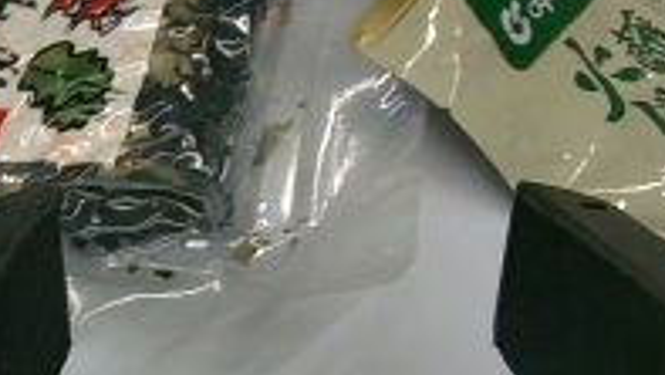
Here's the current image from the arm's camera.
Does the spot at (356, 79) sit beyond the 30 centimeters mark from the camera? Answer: no
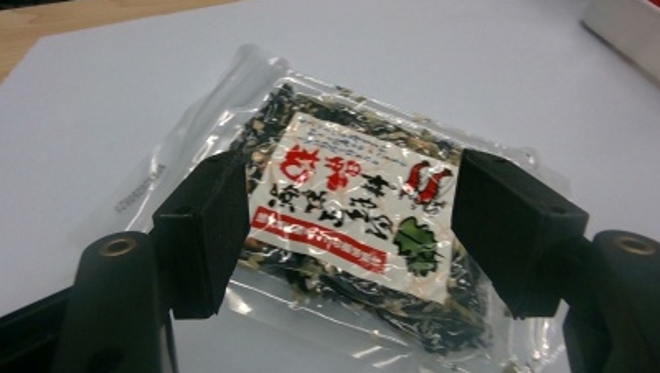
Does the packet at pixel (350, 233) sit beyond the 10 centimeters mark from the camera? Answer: yes
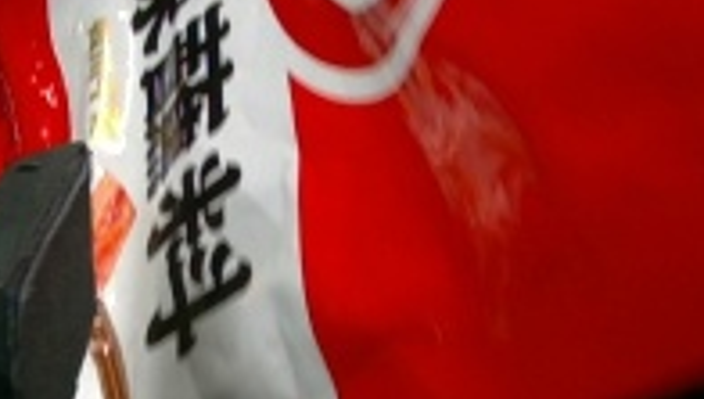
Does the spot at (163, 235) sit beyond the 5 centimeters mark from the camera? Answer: yes
